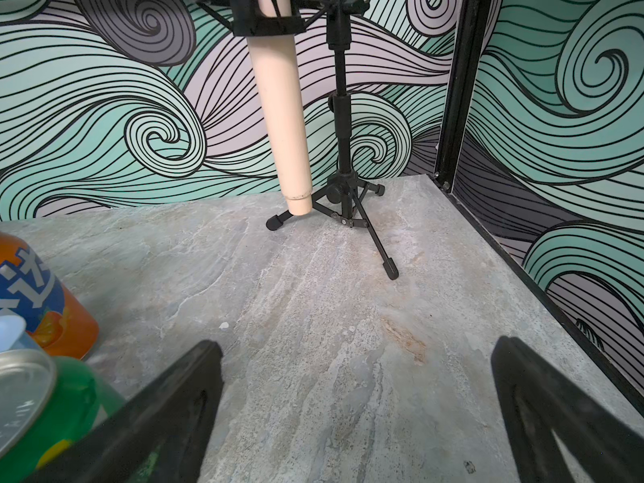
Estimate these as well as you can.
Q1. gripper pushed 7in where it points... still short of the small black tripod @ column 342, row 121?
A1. Yep

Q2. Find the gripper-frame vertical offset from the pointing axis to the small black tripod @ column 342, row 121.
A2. Up by 62mm

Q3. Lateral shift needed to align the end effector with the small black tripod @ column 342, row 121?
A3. Left by 13mm

